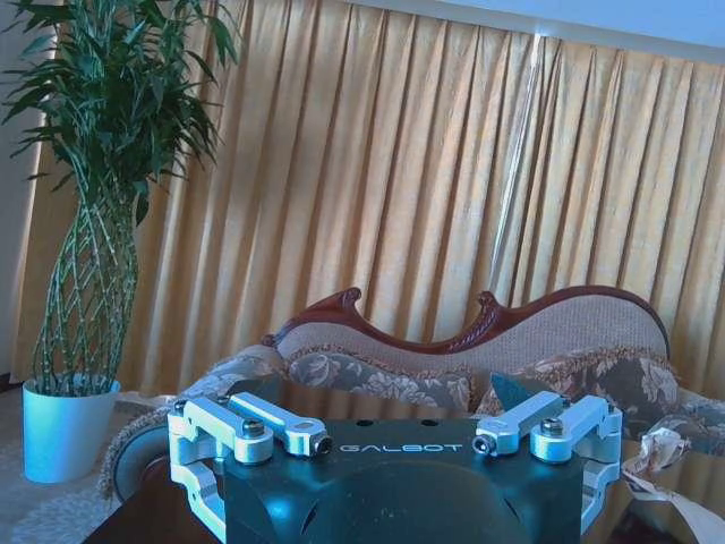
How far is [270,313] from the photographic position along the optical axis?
246.9 centimetres

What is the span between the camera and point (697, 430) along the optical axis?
133.6 centimetres

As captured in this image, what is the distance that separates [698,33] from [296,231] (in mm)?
2124

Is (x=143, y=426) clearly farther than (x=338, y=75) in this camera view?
No

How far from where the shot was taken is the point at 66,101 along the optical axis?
63.28 inches

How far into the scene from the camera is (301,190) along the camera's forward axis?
2.423 meters

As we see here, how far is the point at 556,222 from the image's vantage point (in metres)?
2.439

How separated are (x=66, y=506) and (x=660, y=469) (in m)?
1.849

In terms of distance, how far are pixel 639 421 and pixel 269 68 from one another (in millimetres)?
2355

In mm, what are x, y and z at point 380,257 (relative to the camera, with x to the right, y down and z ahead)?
(87, -108, 2424)

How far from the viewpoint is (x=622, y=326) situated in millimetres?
1821

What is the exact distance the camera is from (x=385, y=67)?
2.389 meters

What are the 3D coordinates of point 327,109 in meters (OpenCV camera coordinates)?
(-0.194, -0.908, 2.401)

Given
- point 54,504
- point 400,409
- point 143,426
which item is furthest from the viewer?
point 54,504

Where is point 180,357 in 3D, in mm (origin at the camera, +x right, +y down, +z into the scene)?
(-1008, 439, 2447)

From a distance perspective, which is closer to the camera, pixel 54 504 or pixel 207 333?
pixel 54 504

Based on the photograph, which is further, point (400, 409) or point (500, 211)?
point (500, 211)

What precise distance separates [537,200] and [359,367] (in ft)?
4.754

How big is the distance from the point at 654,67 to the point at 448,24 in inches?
45.22

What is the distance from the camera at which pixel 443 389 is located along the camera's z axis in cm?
164.8

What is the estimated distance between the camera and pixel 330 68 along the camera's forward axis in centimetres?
239.1

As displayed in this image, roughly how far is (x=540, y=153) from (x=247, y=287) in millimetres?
1759

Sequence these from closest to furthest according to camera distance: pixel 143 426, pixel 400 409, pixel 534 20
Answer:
pixel 400 409
pixel 143 426
pixel 534 20
